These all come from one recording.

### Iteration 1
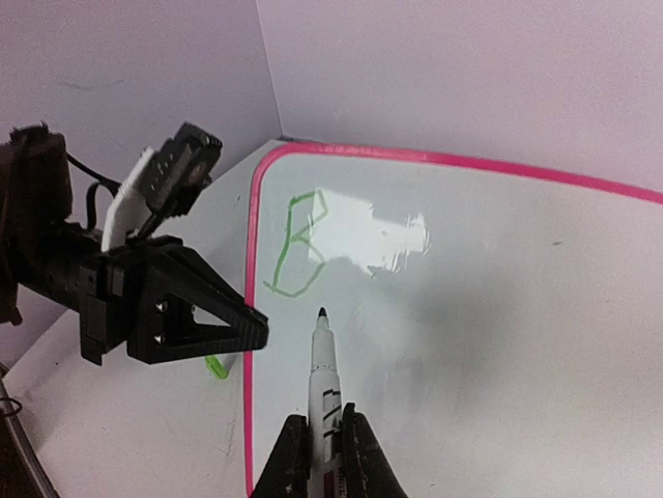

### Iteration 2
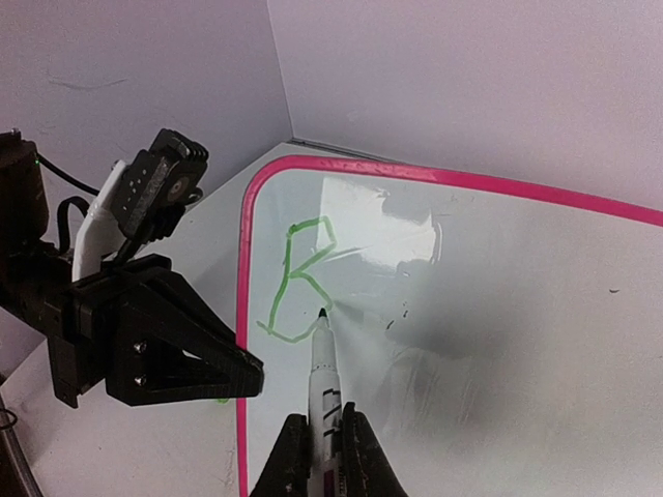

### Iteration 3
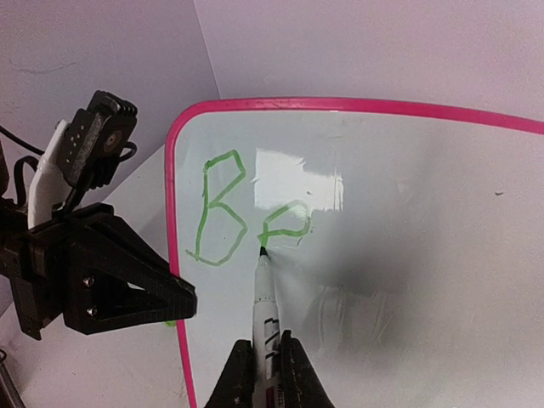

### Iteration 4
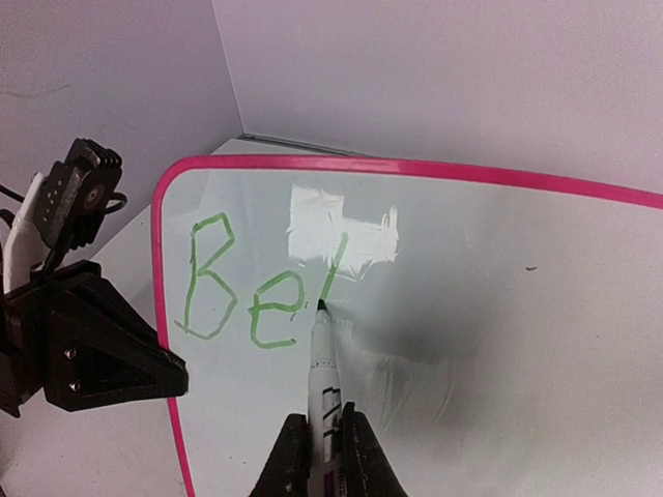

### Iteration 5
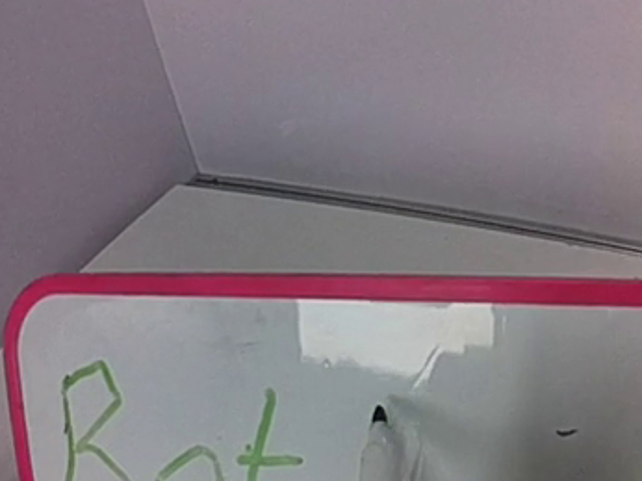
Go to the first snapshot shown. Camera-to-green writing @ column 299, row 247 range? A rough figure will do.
It's roughly 8 inches from the lens.
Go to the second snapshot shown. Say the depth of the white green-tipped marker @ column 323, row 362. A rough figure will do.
4 inches from the camera.
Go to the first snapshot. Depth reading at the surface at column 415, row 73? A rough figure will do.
Around 21 inches.
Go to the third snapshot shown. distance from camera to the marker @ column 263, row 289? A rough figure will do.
Close to 5 inches.
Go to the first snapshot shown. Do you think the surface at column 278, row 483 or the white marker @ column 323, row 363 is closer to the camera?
The surface at column 278, row 483 is nearer.
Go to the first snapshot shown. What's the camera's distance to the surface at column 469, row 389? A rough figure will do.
Maybe 7 inches.
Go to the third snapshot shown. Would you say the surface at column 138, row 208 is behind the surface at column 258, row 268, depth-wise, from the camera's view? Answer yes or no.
yes
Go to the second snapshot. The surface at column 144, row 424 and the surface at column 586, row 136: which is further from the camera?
The surface at column 586, row 136 sits farther back.
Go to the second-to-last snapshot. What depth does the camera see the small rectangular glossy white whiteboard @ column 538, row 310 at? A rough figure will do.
5 inches.
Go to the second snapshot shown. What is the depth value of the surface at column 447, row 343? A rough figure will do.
6 inches.
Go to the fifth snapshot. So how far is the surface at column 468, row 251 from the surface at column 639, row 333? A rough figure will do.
Roughly 17 inches in a straight line.
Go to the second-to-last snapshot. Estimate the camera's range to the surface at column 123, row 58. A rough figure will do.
18 inches, roughly.
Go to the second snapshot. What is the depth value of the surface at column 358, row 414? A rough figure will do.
Maybe 3 inches.
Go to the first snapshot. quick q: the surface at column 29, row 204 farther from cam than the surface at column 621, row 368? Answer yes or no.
yes
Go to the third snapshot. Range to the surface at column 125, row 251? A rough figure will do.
Somewhere near 6 inches.
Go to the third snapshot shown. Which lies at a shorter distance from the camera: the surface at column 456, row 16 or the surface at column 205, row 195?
The nearer one is the surface at column 205, row 195.
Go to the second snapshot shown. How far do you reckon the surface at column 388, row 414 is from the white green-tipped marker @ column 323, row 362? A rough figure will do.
The distance is about 3 inches.
